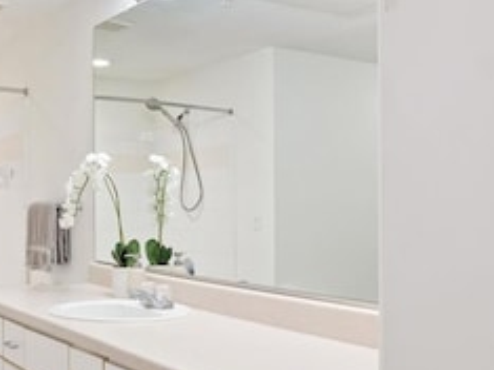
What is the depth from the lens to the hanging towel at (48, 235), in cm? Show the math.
Edges: (48, 201), (48, 270)
Real span parallel to the image plane ≈ 33.9 cm
Apparent span = 270 - 201 = 69 px
Focal length ≈ 670 px
Distance = focal length * real span / apparent span = 670 * 33.9 / 69 = 329.2 cm
